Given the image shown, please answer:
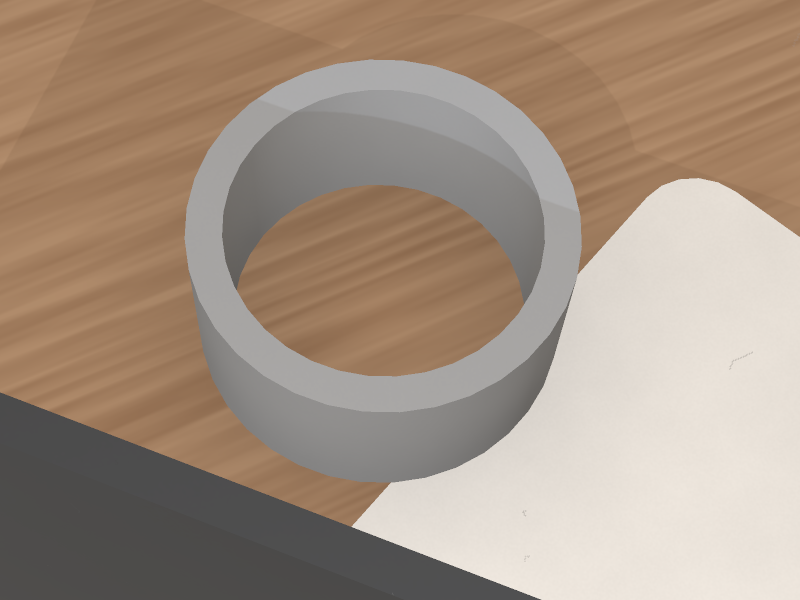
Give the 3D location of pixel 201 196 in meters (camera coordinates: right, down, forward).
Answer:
(-0.047, -0.024, 0.404)

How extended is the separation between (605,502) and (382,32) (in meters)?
0.149

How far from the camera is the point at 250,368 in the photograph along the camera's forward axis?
1.275 feet

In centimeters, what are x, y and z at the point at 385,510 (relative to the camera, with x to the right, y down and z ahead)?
(-0.4, 5.2, 42.3)

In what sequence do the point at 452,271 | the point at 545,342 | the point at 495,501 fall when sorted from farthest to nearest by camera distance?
the point at 452,271, the point at 495,501, the point at 545,342

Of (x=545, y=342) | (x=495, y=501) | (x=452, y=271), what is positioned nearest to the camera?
(x=545, y=342)

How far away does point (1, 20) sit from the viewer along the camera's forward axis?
481 mm

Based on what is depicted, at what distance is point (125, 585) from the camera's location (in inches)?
11.80

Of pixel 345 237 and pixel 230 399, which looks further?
pixel 345 237

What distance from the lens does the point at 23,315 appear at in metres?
0.443

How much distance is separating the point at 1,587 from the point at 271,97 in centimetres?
13.8

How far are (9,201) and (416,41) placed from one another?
12.1cm

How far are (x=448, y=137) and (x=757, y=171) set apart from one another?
0.093 meters

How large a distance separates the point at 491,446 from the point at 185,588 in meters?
0.158

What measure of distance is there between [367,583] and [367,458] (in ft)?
0.556

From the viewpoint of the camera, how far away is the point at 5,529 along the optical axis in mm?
296

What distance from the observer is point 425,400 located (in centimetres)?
38.4

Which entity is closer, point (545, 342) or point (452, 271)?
point (545, 342)

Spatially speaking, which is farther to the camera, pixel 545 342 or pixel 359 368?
pixel 359 368

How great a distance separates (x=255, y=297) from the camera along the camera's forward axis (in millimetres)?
447

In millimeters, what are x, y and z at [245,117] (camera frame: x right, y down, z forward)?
(-37, -44, 414)

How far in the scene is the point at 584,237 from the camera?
0.458 m

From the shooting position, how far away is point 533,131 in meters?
0.415
